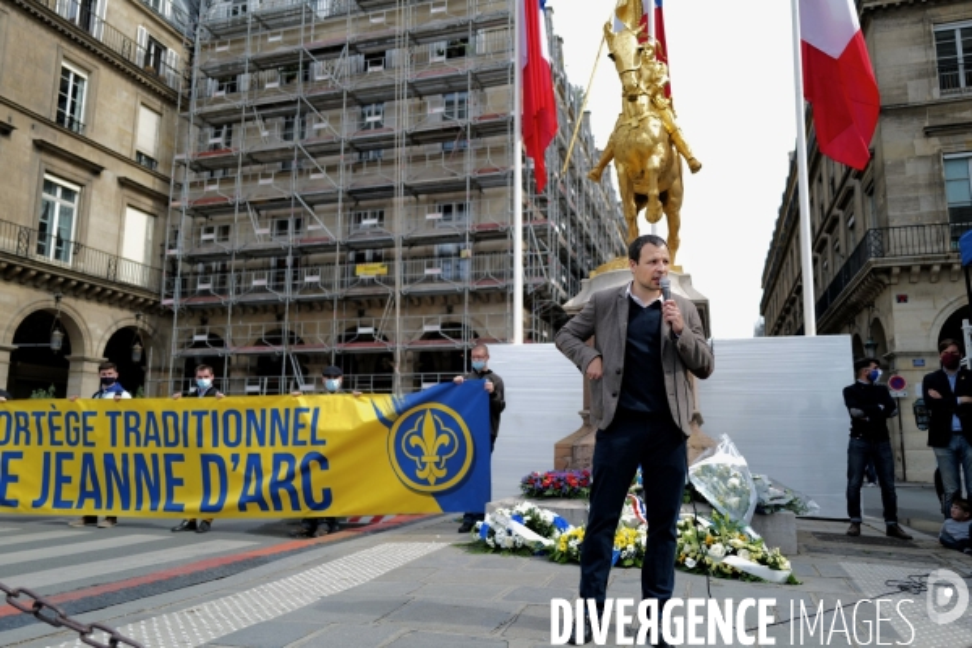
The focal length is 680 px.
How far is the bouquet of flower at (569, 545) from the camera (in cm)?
481.2
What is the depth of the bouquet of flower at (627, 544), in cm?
464.8
